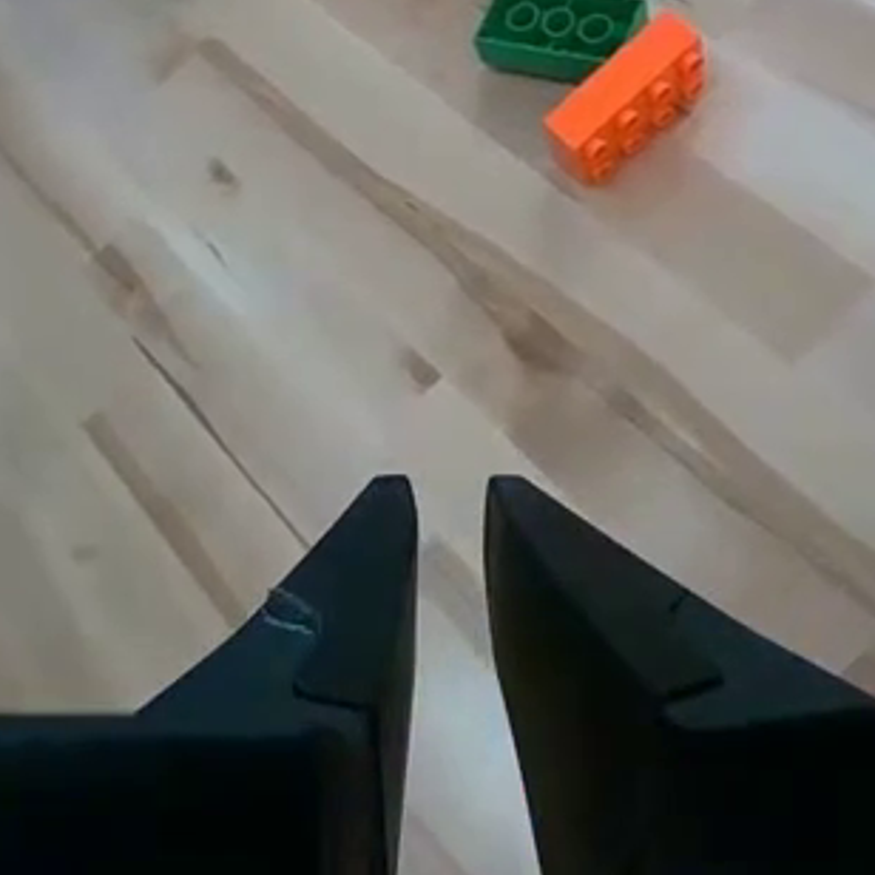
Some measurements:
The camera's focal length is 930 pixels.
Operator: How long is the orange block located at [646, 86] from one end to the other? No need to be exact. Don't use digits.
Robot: Seven centimetres
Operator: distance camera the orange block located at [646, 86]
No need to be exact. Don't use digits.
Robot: Thirty-four centimetres
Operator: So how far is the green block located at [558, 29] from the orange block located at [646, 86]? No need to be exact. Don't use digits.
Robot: Six centimetres
